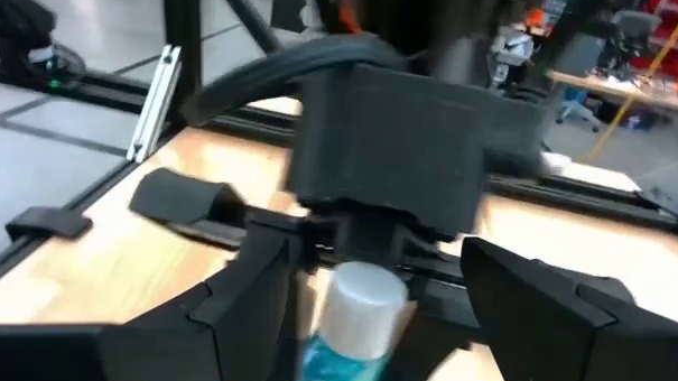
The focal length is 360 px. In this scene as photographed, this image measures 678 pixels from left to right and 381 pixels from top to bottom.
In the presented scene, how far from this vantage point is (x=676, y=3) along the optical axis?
3.553 m

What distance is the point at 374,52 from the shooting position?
0.080 m

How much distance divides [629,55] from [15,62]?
9.281 ft

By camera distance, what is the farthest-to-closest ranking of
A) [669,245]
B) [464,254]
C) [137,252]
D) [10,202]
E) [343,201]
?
[10,202] → [669,245] → [137,252] → [464,254] → [343,201]

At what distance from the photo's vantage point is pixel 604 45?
1.911 m

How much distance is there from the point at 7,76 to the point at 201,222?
581mm

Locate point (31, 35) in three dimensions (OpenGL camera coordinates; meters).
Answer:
(-0.416, 0.210, -0.484)

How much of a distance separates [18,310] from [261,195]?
224 millimetres

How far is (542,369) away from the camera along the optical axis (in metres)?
0.070

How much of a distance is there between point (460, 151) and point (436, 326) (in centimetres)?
6.3

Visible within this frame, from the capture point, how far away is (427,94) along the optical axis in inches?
3.13

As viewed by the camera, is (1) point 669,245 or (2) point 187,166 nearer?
(2) point 187,166

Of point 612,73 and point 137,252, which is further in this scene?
point 612,73

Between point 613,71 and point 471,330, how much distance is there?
8.497ft

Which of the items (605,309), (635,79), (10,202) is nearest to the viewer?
(605,309)

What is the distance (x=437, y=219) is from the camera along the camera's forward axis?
7.9 centimetres

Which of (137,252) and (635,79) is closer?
(137,252)

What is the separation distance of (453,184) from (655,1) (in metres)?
5.172

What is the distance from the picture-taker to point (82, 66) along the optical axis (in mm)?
553

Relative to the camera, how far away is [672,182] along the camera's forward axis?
2777mm

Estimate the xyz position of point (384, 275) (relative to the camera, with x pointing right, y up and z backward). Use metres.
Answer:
(0.014, -0.025, -0.106)

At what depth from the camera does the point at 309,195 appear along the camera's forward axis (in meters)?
0.082

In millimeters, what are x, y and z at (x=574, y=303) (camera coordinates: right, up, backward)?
(43, -20, -65)
